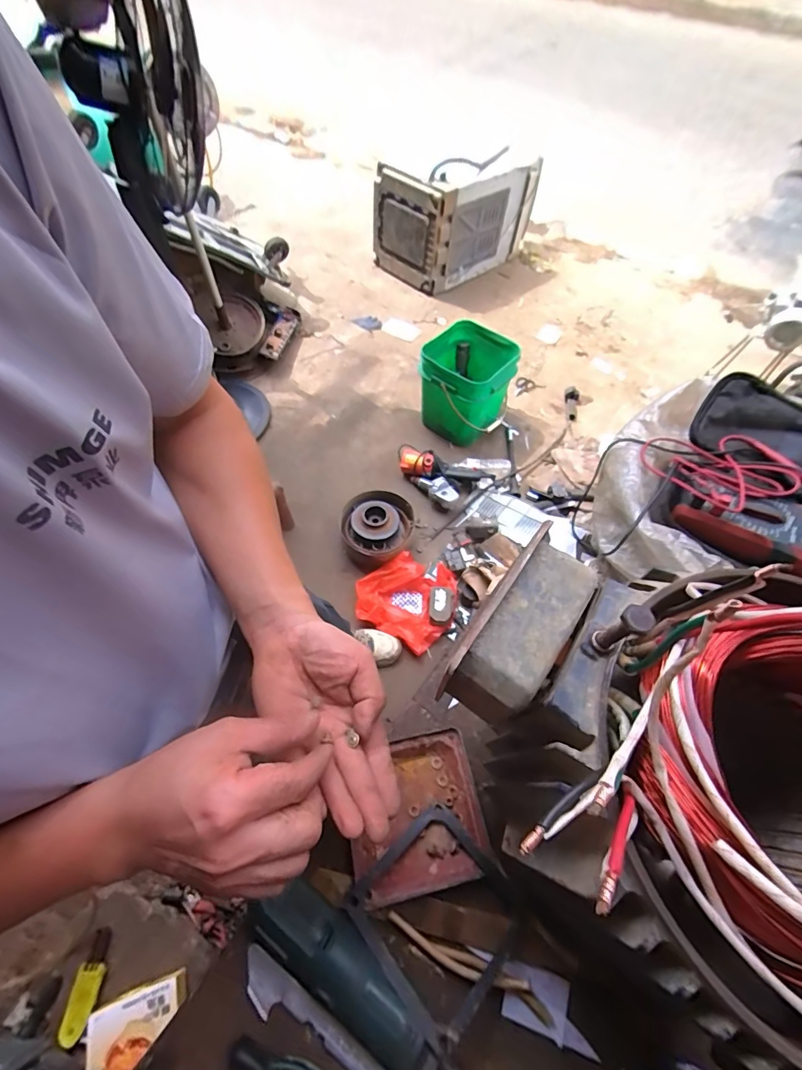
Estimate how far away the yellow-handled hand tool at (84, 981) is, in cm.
90.2
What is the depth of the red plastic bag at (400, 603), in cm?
141.0
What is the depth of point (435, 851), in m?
0.409
